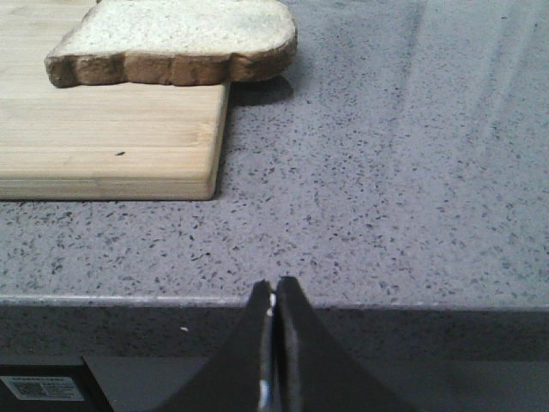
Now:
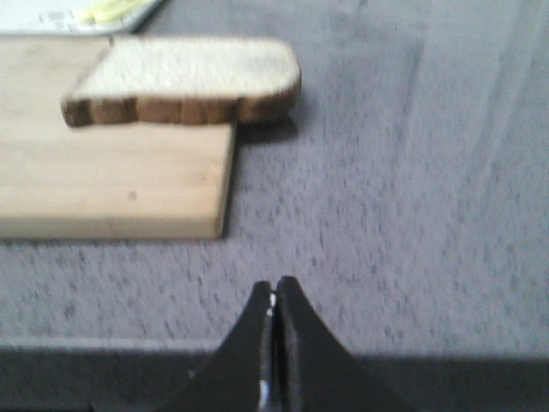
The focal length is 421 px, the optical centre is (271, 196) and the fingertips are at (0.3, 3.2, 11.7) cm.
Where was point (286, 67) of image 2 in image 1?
[281, 24]
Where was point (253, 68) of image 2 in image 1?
[246, 25]
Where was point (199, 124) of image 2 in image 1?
[190, 84]
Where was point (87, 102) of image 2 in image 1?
[72, 61]
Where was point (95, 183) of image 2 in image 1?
[82, 142]
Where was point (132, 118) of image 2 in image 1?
[120, 79]
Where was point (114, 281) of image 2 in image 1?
[103, 239]
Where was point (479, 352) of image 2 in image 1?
[474, 303]
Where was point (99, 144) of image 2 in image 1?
[86, 103]
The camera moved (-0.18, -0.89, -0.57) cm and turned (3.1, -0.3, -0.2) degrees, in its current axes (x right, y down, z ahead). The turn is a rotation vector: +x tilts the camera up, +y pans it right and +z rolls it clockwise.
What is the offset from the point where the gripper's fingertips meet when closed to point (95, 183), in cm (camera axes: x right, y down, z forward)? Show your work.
In image 1: (82, 142)
Lens distortion: small
Corrected for the turn = (82, 142) rotated by (-3.1, 0.3, 0.2) degrees = (86, 164)
Parallax in y = 164 - 183 = -19 px
Pixels from centre = 164 - 196 = -32 px
Depth = (focal length * move down - pixels from centre * move ahead) / parallax = (421 * (-0.89) - (-32) * (-0.57)) / (-19) = (-374.69 - 18.24) / (-19) = -392.93 / (-19) = 20.7 cm
Right of the camera = (x - centre x) * depth / focal length = (95 - 271) * 20.7 / 421 = -8.7 cm
Down from the camera = (y - centre y) * depth / focal length = (183 - 196) * 20.7 / 421 = -0.6 cm
Offset = (right, down, depth) - fingertips = (-8.7, -0.6, 20.7) - (0.3, 3.2, 11.7) = (-9.0, -3.8, 9.0) cm
Between the fingers? no
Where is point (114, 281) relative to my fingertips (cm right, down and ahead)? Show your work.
In image 1: (103, 239)
Lens distortion: small
Corrected for the turn = (103, 239) rotated by (-3.1, 0.3, 0.2) degrees = (104, 261)
Parallax in y = 261 - 281 = -20 px
Pixels from centre = 261 - 196 = 65 px
Depth = (focal length * move down - pixels from centre * move ahead) / parallax = (421 * (-0.89) - 65 * (-0.57)) / (-20) = (-374.69 - (-37.05)) / (-20) = -337.64 / (-20) = 16.9 cm
Right of the camera = (x - centre x) * depth / focal length = (114 - 271) * 16.9 / 421 = -6.3 cm
Down from the camera = (y - centre y) * depth / focal length = (281 - 196) * 16.9 / 421 = 3.4 cm
Offset = (right, down, depth) - fingertips = (-6.3, 3.4, 16.9) - (0.3, 3.2, 11.7) = (-6.6, 0.2, 5.2) cm
Between the fingers? no
